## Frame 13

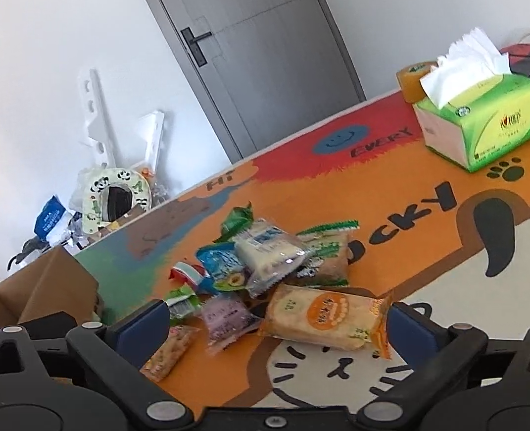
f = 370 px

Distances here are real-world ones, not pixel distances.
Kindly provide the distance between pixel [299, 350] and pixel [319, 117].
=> 1.941 m
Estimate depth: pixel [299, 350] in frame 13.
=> 0.255 m
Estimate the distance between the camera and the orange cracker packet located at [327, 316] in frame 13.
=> 0.237 m
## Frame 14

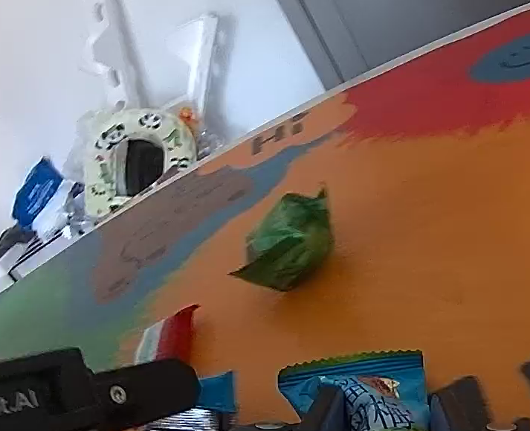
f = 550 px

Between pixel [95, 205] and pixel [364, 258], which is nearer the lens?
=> pixel [364, 258]
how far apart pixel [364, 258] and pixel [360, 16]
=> 1.671 m
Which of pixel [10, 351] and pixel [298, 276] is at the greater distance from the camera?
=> pixel [10, 351]
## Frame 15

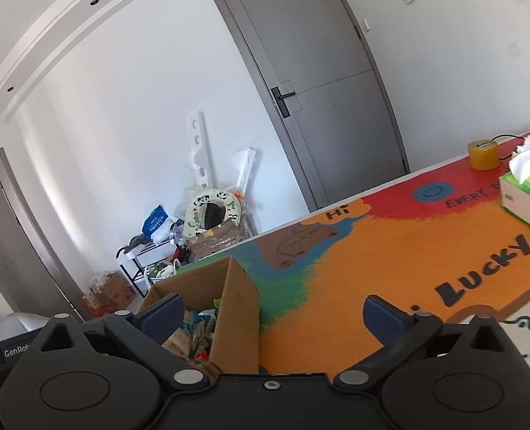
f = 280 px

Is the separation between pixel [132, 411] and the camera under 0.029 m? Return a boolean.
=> false
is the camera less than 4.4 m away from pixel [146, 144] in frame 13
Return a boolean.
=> true
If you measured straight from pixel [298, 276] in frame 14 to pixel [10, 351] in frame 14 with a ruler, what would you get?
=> 0.314 m
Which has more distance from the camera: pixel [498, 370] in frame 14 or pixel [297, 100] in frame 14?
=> pixel [297, 100] in frame 14
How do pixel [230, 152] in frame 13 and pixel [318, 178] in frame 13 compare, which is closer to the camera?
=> pixel [318, 178] in frame 13
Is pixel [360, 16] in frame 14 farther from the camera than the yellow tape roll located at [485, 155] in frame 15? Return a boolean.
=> true
